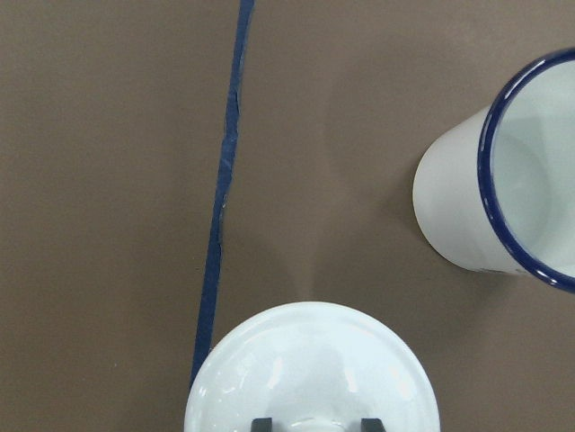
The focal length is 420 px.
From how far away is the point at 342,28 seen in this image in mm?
280

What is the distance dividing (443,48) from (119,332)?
0.283m

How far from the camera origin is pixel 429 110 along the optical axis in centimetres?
28.1

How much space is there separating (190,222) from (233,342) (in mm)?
110

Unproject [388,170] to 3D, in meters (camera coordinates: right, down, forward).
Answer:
(0.067, -0.031, 0.277)

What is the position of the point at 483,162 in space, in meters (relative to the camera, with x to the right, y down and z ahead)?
(0.085, -0.024, 0.181)

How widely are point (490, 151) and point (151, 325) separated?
0.214m

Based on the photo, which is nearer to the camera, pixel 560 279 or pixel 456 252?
pixel 560 279

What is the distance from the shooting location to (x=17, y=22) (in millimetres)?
268

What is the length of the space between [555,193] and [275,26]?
0.216m

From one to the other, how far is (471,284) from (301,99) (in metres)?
0.166

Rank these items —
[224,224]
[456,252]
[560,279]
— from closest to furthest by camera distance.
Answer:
1. [560,279]
2. [456,252]
3. [224,224]

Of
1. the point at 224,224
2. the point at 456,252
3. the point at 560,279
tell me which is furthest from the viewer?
the point at 224,224

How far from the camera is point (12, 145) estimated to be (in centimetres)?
26.3

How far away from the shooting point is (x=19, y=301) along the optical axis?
10.15 inches

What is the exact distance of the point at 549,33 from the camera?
11.39 inches

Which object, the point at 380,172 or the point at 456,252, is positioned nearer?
the point at 456,252

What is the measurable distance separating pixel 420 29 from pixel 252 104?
0.125 metres

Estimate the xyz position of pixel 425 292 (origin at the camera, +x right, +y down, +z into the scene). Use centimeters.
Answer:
(9.0, 4.9, 27.3)

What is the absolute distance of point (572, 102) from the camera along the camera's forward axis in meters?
0.221

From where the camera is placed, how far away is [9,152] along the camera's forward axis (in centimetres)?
26.3

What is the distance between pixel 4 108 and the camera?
10.41 inches
